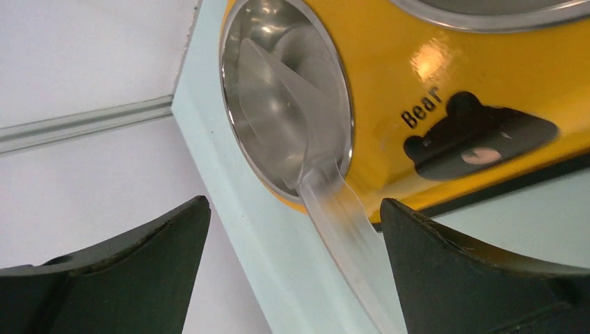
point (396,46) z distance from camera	4.7 inches
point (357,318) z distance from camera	11.3 inches
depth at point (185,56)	16.3 inches
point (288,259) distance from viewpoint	14.3 inches
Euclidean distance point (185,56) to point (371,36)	14.0 inches
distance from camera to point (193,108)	17.3 inches
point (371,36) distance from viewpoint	5.0 inches
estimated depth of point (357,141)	6.0 inches
